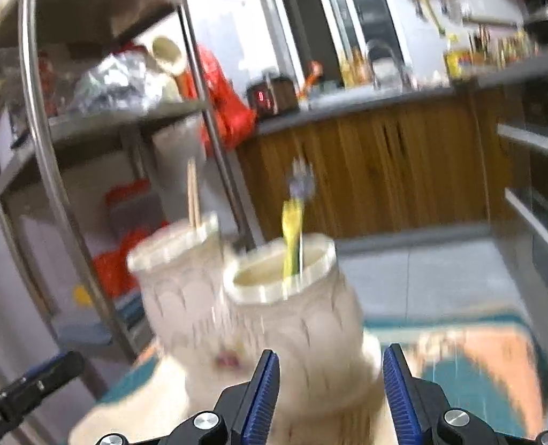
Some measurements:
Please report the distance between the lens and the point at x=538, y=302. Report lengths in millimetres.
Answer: 698 mm.
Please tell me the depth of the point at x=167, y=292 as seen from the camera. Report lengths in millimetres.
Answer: 220 mm.
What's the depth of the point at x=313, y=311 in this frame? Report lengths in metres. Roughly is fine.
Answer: 0.19 m.
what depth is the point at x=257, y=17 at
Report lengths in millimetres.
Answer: 1848 mm.
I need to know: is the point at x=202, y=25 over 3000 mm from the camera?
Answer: Nope.
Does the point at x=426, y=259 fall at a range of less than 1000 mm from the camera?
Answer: Nope.
